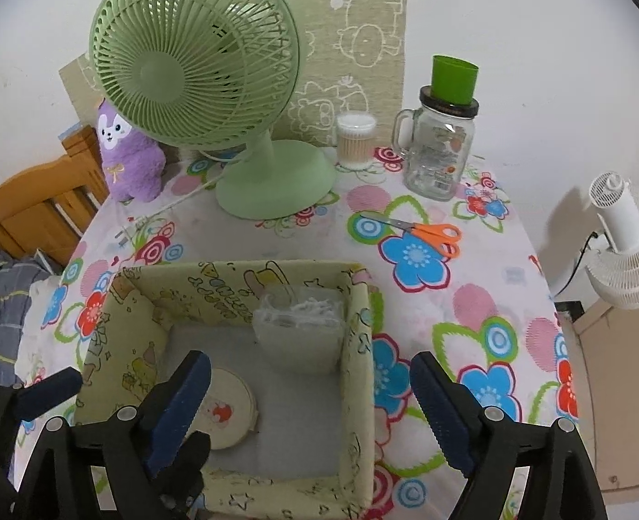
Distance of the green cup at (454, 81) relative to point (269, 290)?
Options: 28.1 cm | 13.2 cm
28.1 cm
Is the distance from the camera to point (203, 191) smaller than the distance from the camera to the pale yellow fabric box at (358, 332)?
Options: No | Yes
No
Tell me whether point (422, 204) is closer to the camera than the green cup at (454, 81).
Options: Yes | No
No
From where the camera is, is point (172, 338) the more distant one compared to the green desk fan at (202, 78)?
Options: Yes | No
Yes
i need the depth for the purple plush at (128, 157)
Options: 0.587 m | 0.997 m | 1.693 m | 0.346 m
0.346 m
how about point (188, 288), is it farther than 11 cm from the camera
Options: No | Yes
Yes
